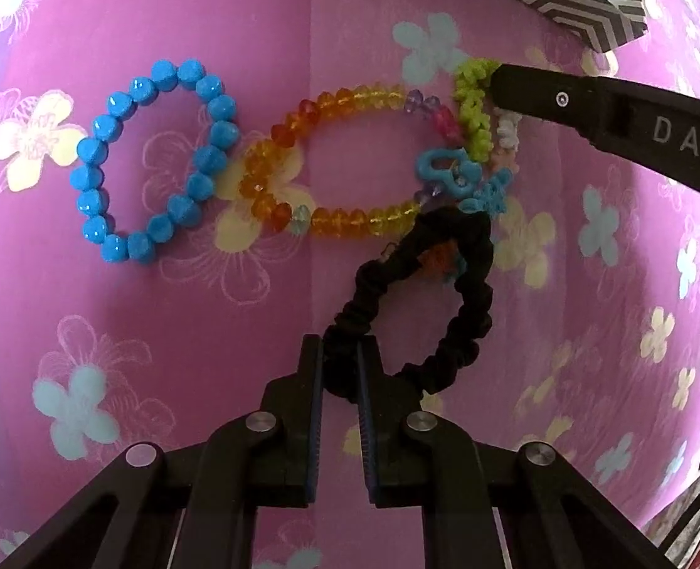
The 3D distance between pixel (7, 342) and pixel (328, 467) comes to 13.3 cm.
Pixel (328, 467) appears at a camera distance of 13.7 cm.
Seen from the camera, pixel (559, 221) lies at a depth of 15.5 cm.
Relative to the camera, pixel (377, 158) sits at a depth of 13.1 cm.
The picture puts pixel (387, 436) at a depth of 7.9 cm.
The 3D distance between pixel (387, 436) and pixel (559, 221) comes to 13.0 cm.
